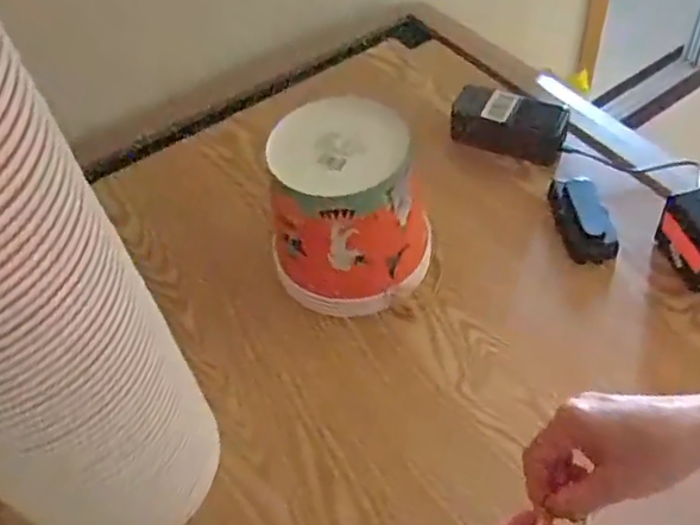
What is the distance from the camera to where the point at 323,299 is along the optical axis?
2.307ft

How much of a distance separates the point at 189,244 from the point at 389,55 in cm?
40.0

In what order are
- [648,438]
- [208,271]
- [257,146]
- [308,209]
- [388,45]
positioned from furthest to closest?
[388,45] > [257,146] > [208,271] > [308,209] > [648,438]

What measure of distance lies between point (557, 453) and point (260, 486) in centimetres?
27.6

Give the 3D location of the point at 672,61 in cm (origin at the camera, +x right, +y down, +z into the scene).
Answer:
(99.8, -62.5, 216.3)

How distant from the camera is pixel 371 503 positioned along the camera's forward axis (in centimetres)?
58.3

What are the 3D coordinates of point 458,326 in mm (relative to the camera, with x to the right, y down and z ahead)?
(105, 62, 682)

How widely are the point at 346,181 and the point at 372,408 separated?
0.205 meters

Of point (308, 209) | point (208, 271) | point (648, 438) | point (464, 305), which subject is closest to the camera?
point (648, 438)

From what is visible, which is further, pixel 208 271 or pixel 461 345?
pixel 208 271

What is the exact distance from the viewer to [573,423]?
423 mm

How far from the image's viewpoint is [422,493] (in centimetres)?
58.5

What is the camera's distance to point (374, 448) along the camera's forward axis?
61.2 centimetres

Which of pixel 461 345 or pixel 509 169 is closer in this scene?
pixel 461 345

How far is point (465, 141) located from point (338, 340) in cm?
29.6

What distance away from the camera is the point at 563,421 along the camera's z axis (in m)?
0.427

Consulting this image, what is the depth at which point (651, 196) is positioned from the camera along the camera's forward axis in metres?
0.771

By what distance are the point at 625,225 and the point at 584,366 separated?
0.179m

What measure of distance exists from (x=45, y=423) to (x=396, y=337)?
32.1 cm

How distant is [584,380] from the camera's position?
0.645 m

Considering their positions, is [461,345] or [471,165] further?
[471,165]

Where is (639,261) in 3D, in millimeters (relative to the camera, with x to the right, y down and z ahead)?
(299, -1, 721)

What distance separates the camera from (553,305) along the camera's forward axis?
0.693 meters
